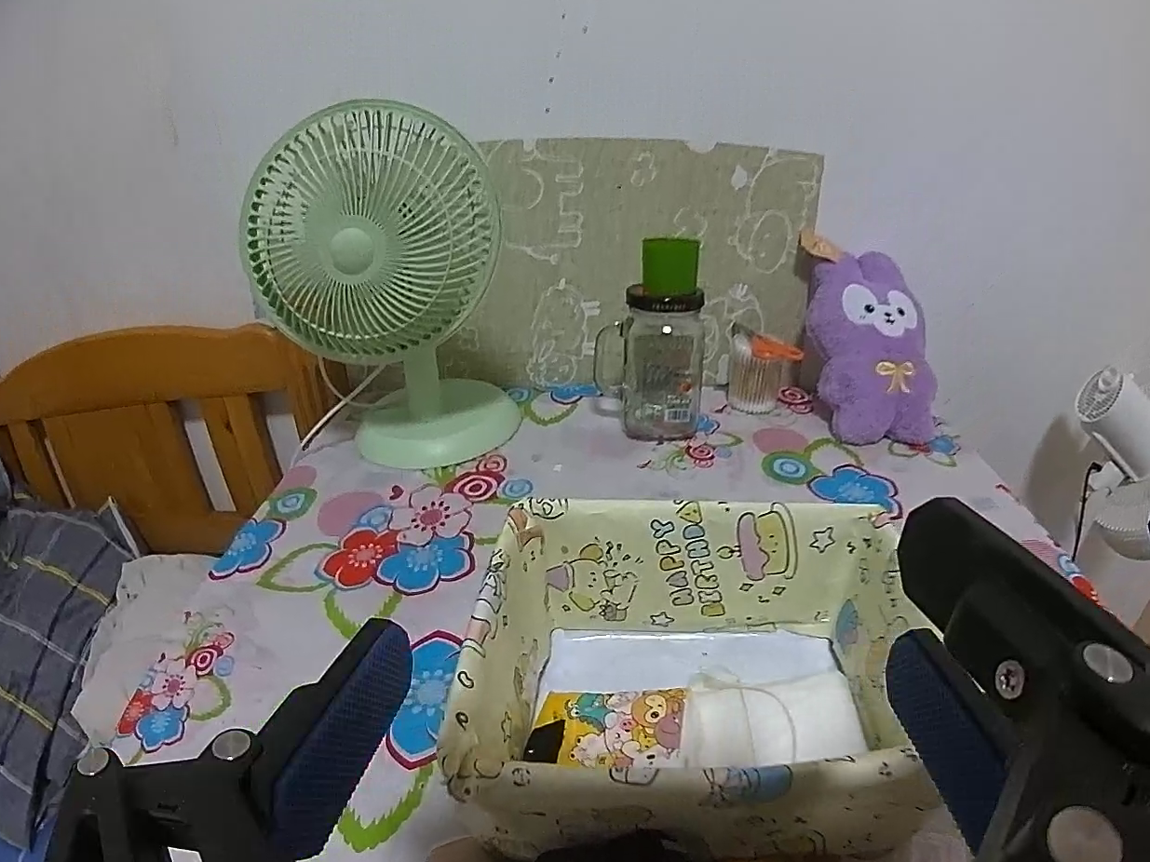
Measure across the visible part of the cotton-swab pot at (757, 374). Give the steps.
Actual size: about 6.6 cm
Opposite edges: (729, 364), (787, 386)
Size in the image = sqrt((787 - 729)^2 + (386 - 364)^2) = 62 px
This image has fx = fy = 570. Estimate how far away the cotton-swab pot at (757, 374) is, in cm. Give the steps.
Distance from the camera = focal length * actual size / size in the image = 570 * 6.6 / 62 = 60.7 cm
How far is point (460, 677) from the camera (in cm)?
18.6
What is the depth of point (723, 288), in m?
0.621
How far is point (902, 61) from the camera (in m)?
0.487
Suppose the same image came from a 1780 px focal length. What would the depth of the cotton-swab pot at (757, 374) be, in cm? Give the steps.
Distance from the camera = focal length * actual size / size in the image = 1780 * 6.6 / 62 = 189.5 cm
